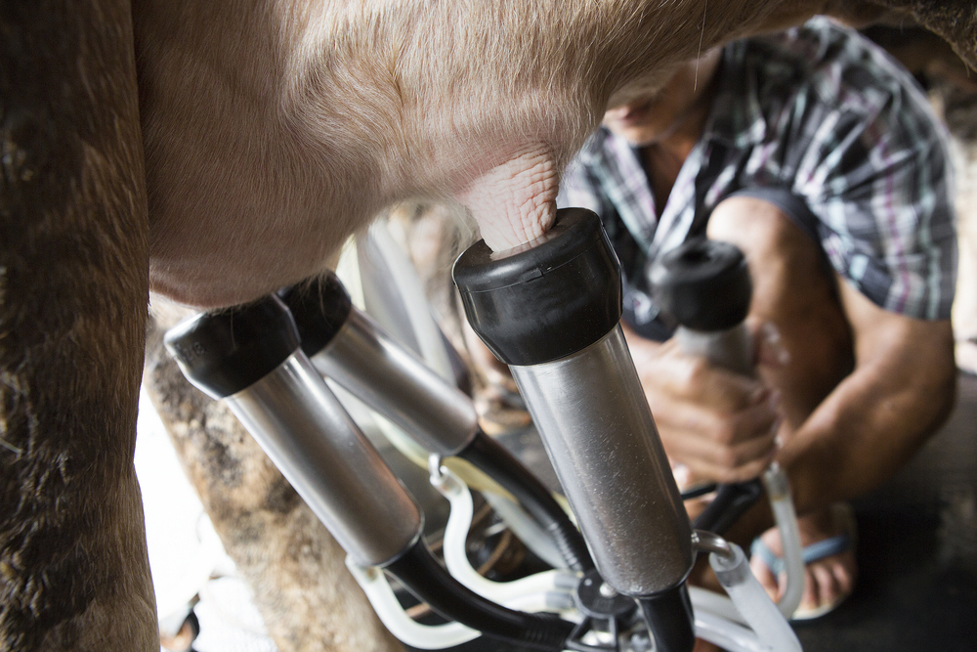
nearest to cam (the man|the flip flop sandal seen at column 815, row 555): the flip flop sandal
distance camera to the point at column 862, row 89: 91.7 cm
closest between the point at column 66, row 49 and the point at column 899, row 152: the point at column 66, row 49
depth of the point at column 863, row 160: 92.4 cm
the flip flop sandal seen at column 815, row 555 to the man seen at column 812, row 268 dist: 34.2 cm
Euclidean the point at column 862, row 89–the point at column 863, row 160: 7.8 cm
